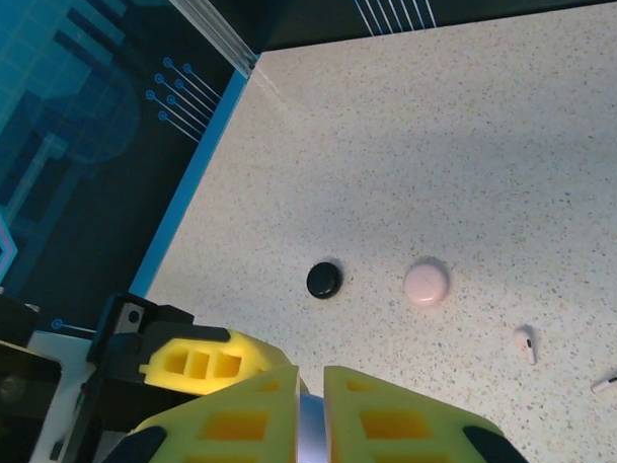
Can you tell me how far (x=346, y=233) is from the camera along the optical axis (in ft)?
1.783

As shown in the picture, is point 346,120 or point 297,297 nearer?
point 297,297

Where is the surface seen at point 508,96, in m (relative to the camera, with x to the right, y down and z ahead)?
(0.249, -0.168, 0.495)

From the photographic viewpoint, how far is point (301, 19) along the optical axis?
710mm

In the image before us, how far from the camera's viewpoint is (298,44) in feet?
2.541

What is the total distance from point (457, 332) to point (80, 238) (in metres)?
0.632

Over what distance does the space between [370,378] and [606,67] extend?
531 mm

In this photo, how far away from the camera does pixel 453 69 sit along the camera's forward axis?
0.556 meters

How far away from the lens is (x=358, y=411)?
0.068 meters

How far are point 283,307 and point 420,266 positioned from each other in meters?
0.203

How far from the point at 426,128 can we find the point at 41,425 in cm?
52.1

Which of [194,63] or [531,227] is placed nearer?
[531,227]

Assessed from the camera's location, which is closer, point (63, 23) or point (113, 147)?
point (63, 23)

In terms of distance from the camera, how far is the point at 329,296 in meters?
0.511

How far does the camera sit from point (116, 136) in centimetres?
70.9

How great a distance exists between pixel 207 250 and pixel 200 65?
0.399 meters

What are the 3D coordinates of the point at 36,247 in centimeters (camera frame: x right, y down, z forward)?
(-44.7, 2.7, 64.3)

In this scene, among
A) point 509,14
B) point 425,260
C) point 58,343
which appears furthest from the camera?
point 509,14

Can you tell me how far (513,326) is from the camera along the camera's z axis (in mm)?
393

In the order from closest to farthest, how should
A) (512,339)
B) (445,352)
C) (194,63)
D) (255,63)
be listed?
(512,339), (445,352), (194,63), (255,63)

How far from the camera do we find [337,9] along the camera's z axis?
2.148 ft

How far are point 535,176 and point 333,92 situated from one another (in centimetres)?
35.5

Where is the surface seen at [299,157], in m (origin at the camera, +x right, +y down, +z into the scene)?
(-0.015, -0.121, 0.652)
